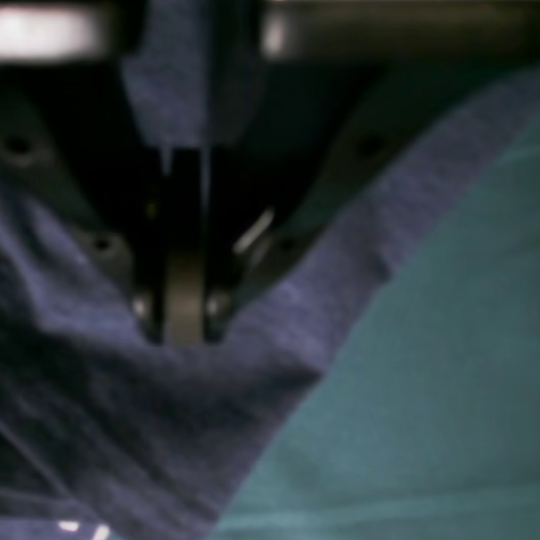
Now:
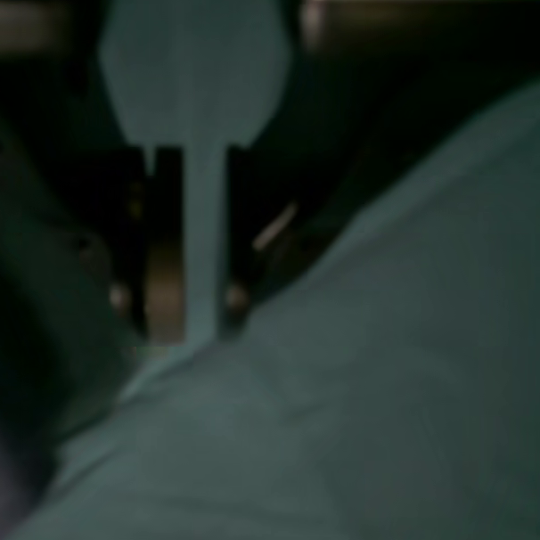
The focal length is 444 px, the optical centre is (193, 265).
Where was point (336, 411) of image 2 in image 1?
out of view
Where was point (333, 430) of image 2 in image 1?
out of view
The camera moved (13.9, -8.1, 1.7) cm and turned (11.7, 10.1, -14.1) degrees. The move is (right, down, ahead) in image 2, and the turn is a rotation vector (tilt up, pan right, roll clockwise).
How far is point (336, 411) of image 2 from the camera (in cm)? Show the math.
In image 1: out of view, so can't triangulate
Depth by eye ~ 16.8 cm
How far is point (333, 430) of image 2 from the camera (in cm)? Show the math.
In image 1: out of view, so can't triangulate
Depth by eye ~ 16.8 cm
